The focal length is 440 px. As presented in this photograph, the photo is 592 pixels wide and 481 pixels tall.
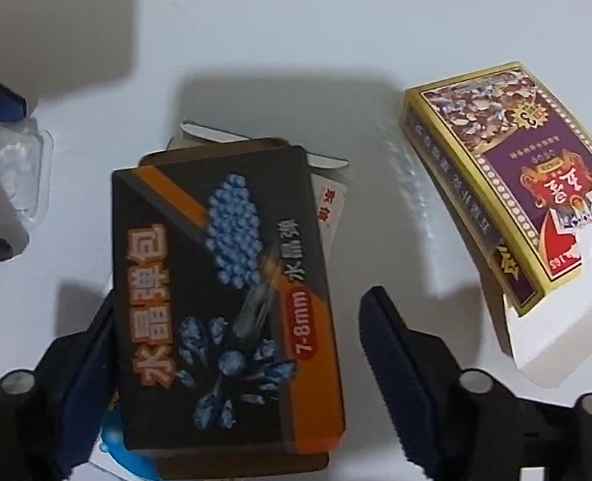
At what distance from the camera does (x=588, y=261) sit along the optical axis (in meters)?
0.151

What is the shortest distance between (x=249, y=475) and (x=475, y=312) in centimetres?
9.4

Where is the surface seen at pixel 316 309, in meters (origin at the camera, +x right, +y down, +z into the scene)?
(0.005, 0.015, 0.098)

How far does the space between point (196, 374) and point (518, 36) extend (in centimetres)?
20.7

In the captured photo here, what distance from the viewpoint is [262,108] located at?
6.50 inches

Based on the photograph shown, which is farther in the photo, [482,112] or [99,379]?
[482,112]

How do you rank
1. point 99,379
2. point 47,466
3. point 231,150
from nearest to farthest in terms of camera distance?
point 47,466 < point 99,379 < point 231,150

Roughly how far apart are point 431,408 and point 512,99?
0.394ft

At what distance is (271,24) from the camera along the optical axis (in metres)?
0.176

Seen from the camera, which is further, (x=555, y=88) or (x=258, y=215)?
(x=555, y=88)

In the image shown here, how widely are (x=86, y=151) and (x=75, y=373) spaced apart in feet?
0.349

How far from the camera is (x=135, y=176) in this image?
0.104m

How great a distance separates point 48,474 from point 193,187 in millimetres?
73

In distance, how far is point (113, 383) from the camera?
0.094 metres

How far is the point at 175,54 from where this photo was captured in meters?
0.170

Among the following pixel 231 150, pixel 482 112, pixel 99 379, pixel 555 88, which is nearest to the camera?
pixel 99 379

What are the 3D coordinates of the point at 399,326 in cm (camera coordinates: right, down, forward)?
(2.4, 2.0, 9.9)

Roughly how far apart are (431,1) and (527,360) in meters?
0.166

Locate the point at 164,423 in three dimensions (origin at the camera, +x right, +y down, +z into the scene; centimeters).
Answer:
(-2.8, 4.2, 9.0)

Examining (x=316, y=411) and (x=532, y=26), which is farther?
(x=532, y=26)

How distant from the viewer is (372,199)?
0.517ft

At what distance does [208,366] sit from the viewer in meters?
0.094

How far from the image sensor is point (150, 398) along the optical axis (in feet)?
0.299
